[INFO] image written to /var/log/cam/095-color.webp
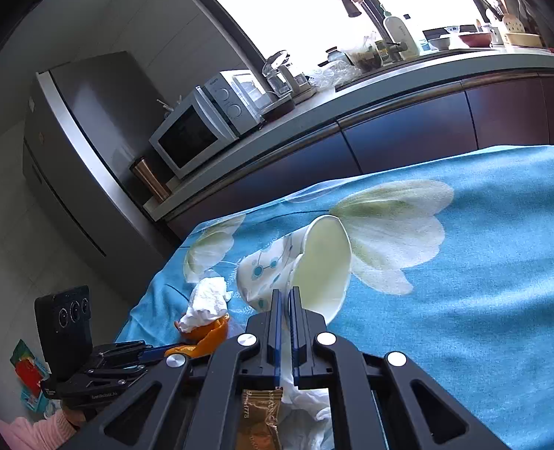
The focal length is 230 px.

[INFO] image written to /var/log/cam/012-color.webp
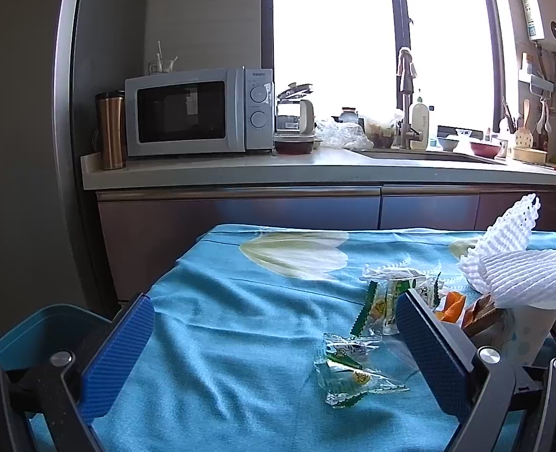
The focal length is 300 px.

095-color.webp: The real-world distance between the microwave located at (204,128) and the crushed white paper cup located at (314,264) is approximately 75.1 cm.
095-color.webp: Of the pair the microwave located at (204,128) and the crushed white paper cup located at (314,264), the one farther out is the microwave.
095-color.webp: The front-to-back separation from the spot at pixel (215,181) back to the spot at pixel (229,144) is 14.2 cm.
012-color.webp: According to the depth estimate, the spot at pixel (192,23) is 99.4 cm from the camera.
